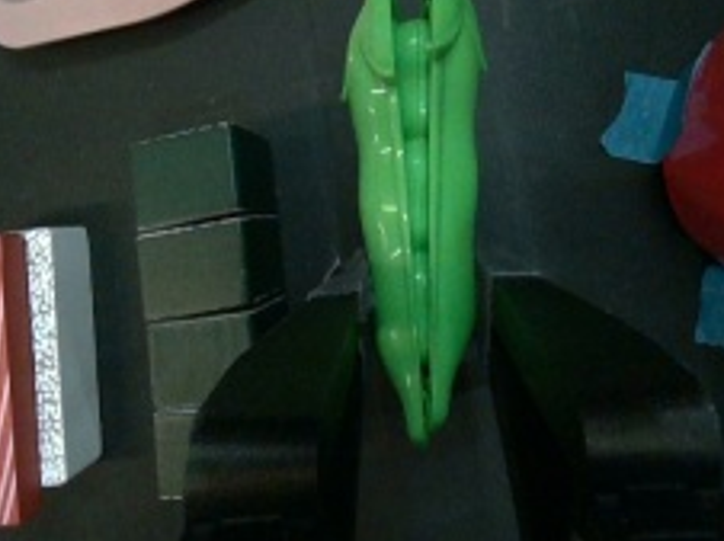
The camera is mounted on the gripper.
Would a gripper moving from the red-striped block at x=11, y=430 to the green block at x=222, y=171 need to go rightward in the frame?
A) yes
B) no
A)
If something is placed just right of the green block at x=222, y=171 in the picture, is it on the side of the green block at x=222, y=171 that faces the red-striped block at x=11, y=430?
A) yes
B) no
B)
